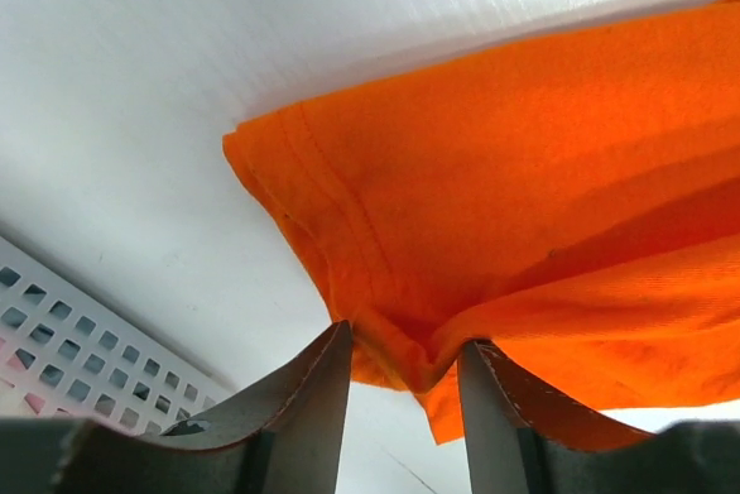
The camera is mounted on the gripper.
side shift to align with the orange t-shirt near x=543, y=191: Right by 0.044 m
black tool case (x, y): Not in the image
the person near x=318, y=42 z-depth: Not found
